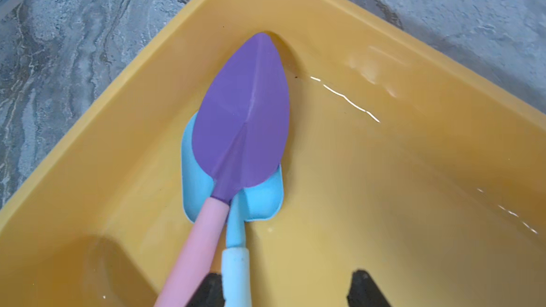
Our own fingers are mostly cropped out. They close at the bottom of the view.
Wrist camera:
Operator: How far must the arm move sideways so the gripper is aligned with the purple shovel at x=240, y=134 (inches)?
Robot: Left: 1.5 inches
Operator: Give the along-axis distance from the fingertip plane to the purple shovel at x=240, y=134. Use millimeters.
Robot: 114 millimeters
